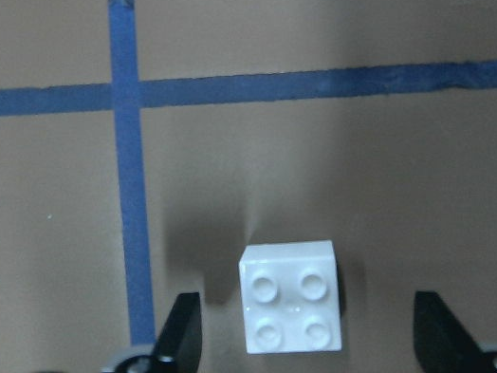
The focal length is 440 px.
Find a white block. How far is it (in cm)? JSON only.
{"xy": [287, 278], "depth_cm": 14.9}
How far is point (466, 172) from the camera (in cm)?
16.1
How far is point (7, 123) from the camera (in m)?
0.17
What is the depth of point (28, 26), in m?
0.17
